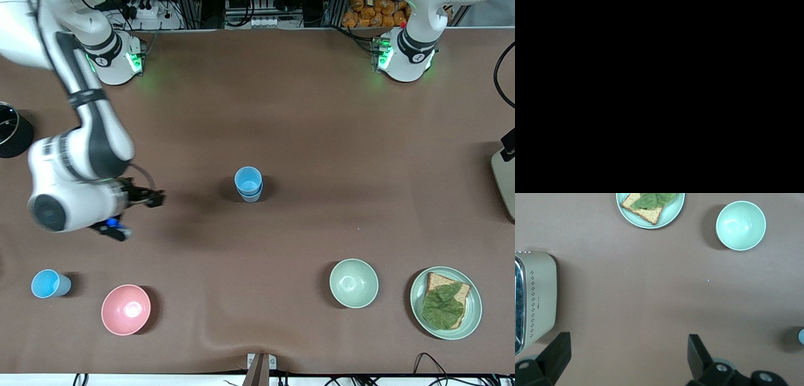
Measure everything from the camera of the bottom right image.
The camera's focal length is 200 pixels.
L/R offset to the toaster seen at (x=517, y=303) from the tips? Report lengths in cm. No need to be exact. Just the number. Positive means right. -28
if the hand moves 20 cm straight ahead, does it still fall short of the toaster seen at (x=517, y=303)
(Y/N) Y
